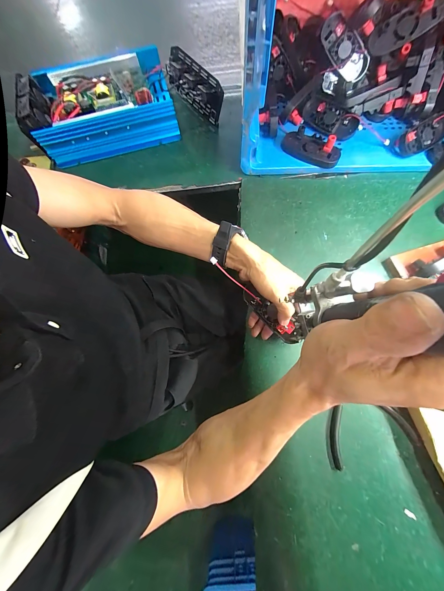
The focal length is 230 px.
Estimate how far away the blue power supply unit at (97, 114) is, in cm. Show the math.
Edges: (18, 126), (170, 93)
Real size ≈ 35.3 cm
Size in the image = √((170 − 18)² + (126 − 93)²) = 156 px
Depth = focal length × real size / size in the image = 230 × 35.3 / 156 = 52.0 cm
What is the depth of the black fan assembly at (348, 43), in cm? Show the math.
Edges: (326, 19), (362, 77)
Real size ≈ 13.7 cm
Size in the image = √((362 − 326)² + (77 − 19)²) = 68 px
Depth = focal length × real size / size in the image = 230 × 13.7 / 68 = 46.3 cm
